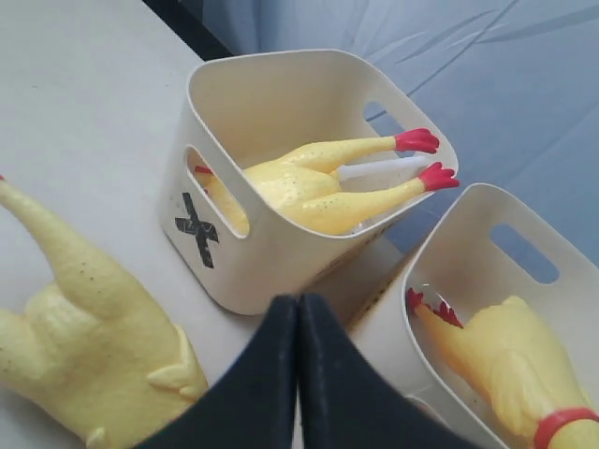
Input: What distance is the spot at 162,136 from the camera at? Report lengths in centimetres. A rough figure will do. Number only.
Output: 49
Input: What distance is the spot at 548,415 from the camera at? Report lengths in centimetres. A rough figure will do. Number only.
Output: 29
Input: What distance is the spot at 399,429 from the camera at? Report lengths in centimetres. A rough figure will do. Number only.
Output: 6
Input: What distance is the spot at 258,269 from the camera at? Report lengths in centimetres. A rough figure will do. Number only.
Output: 34
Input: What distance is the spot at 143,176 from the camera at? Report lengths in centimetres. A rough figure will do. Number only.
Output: 45
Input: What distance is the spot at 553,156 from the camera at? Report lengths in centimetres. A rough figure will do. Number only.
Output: 54
